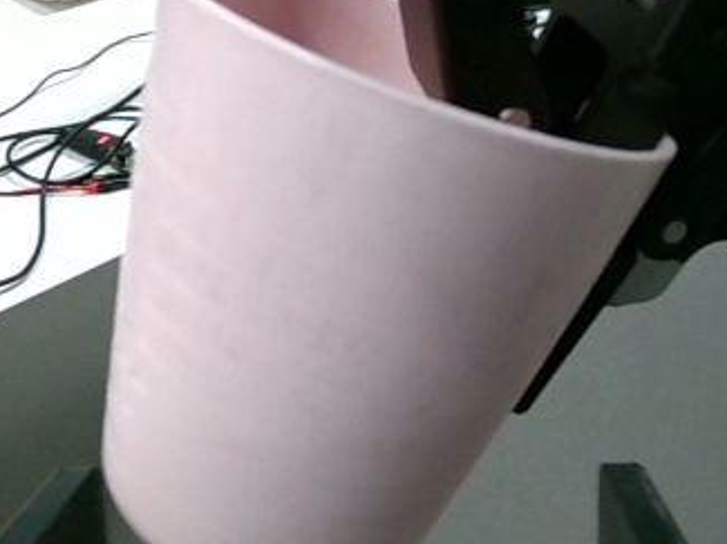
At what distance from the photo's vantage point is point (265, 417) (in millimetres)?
132

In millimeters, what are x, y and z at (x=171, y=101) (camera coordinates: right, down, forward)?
(-26, -23, 118)

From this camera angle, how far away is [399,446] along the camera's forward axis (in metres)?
0.136

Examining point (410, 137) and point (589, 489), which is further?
point (589, 489)

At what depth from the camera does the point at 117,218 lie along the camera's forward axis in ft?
2.525

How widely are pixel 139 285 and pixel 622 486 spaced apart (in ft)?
0.270

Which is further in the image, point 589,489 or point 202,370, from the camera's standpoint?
point 589,489

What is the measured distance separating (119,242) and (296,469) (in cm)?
64.1

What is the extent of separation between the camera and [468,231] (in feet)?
0.371

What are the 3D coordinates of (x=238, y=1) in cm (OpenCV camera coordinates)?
(-2.2, -4.7, 14.8)

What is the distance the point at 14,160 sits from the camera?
31.95 inches

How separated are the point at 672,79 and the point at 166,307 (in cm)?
8.5

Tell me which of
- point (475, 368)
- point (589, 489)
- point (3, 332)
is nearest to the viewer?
point (475, 368)

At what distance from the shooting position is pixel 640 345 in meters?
0.723

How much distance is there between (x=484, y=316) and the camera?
4.84 inches

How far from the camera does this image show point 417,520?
0.152m

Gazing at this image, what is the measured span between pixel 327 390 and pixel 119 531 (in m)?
0.457

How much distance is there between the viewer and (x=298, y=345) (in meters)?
0.124

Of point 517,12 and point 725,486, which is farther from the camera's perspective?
point 725,486

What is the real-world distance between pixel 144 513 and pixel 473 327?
0.068 meters

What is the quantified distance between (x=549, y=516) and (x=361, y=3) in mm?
491

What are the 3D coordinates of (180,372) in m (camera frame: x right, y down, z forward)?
(-0.028, 0.015, 0.134)

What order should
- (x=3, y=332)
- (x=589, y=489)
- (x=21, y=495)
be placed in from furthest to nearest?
1. (x=3, y=332)
2. (x=589, y=489)
3. (x=21, y=495)
